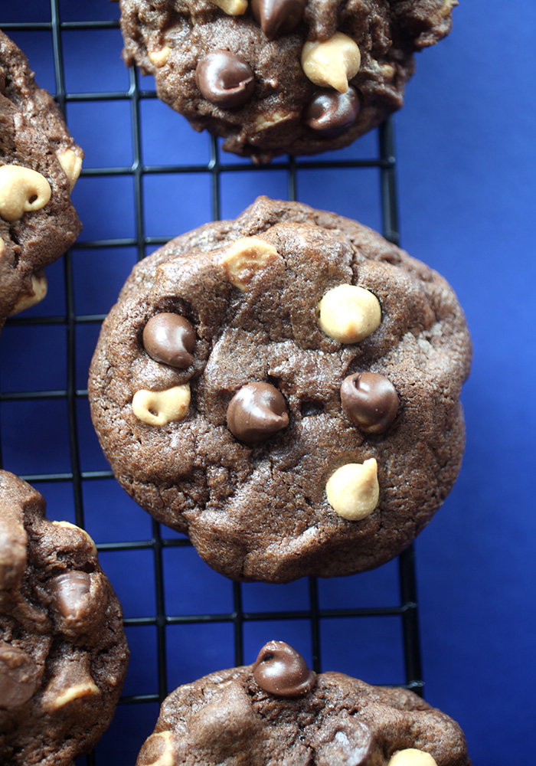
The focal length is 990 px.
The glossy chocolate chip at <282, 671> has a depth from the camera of 17.2 cm.
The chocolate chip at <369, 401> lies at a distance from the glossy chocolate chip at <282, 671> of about 4.9 cm.
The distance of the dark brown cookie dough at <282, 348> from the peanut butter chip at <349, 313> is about 1.4 cm.
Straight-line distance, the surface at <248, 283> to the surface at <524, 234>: 8.2 cm.
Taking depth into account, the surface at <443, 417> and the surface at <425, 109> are 8.1 cm apart.
